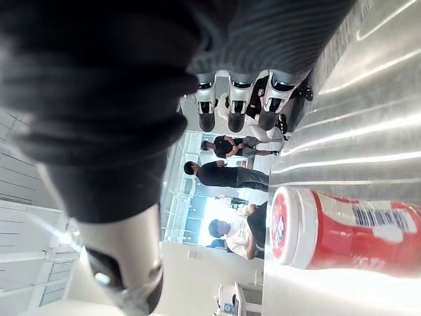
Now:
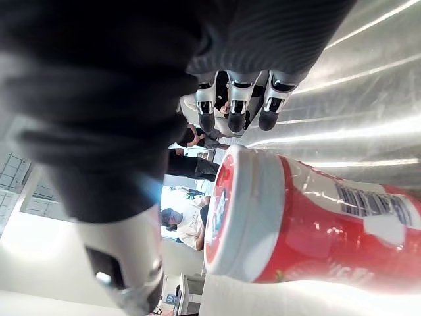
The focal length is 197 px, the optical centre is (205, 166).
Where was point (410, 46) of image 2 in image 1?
[406, 83]
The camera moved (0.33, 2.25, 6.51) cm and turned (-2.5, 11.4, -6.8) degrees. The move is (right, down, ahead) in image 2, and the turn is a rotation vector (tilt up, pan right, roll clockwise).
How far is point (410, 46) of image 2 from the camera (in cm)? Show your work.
Same point in image 1: (406, 83)
Lens distortion: too large to triangulate
Depth ~ 13.2 cm
